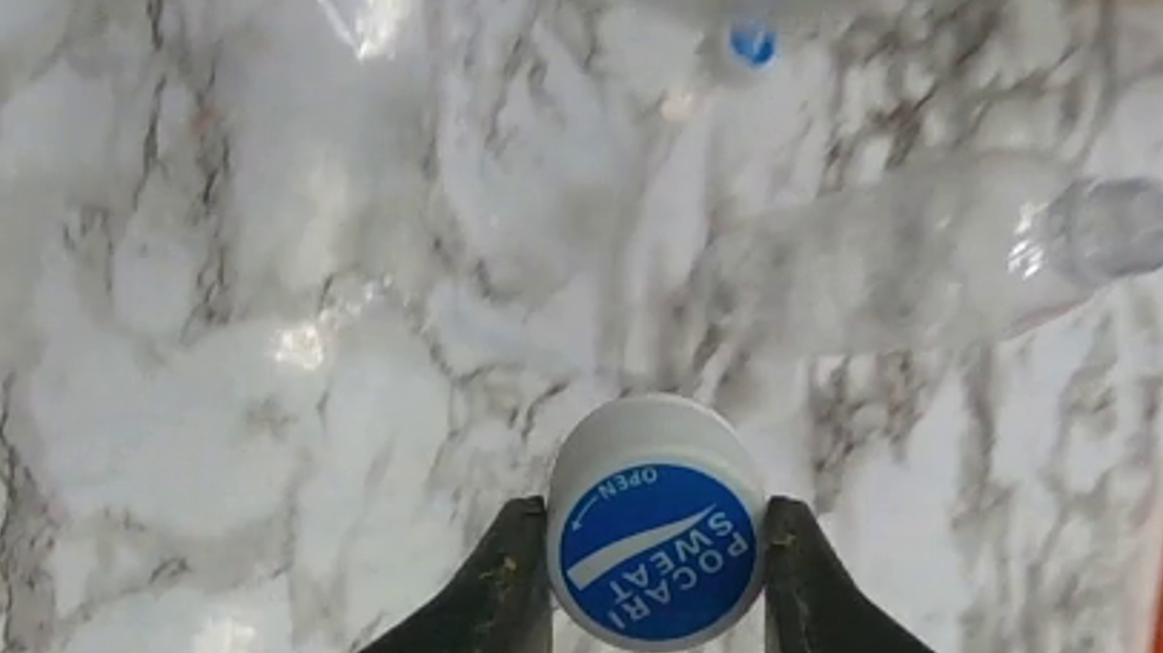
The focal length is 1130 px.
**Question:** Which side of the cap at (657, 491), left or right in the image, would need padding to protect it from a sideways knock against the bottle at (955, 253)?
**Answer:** right

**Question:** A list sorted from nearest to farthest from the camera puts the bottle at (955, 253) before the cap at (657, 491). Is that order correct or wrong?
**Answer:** wrong

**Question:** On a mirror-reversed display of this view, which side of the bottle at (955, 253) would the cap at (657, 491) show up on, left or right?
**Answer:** right

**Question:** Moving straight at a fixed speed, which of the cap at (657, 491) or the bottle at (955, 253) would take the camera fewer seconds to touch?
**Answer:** the cap

